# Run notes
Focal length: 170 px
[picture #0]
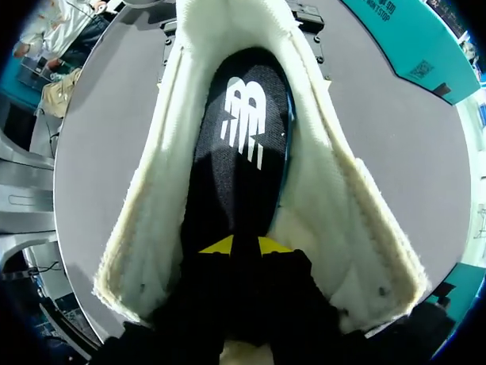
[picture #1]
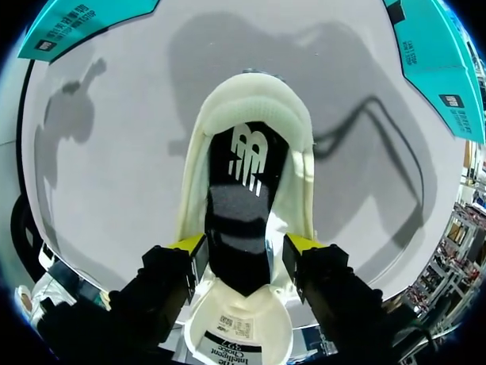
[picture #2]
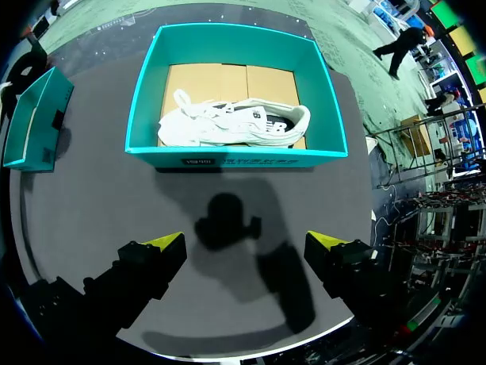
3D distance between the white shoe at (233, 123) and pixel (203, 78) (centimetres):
20.8
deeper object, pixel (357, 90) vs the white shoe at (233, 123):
pixel (357, 90)
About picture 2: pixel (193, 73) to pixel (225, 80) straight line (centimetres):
8.8
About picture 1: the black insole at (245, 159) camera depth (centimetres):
12.9
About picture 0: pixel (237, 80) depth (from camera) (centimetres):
10.4
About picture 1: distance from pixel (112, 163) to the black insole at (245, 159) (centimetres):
18.5
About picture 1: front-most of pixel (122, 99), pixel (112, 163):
pixel (122, 99)
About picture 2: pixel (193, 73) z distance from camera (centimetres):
35.2
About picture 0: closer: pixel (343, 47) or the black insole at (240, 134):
black insole at (240, 134)
